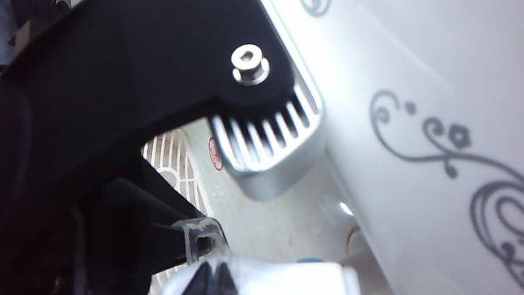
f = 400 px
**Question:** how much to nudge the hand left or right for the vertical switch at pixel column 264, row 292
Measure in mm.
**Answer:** right 13

